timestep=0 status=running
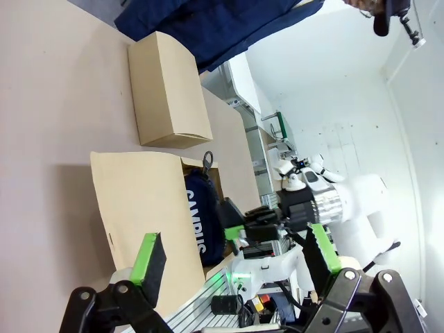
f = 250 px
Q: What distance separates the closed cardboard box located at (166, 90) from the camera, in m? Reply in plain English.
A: The z-distance from the camera to the closed cardboard box located at (166, 90) is 0.47 meters.
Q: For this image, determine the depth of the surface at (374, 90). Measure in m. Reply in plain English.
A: Seen from the camera, the surface at (374, 90) lies at a depth of 3.10 meters.
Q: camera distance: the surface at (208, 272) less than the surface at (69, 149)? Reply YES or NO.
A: NO.
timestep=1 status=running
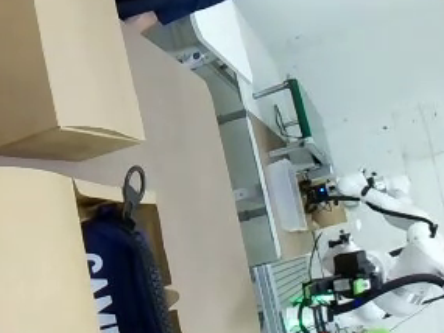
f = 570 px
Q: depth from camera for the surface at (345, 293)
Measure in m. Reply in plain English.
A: The estimated depth of the surface at (345, 293) from the camera is 1.05 meters.
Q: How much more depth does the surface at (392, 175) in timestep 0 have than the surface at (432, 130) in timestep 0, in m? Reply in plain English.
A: How much farther the surface at (392, 175) in timestep 0 is than the surface at (432, 130) in timestep 0 from the camera: 0.67 meters.
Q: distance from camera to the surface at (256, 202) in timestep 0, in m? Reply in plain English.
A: Measured from the camera, the surface at (256, 202) in timestep 0 is 1.19 meters away.
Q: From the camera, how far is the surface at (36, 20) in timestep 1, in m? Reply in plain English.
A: Looking through the camera, the surface at (36, 20) in timestep 1 is about 0.47 meters away.
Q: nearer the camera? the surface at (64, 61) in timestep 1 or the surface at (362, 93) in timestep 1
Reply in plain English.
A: Comparing the surface at (64, 61) in timestep 1 with the surface at (362, 93) in timestep 1, the nearer to the camera is the surface at (64, 61) in timestep 1.
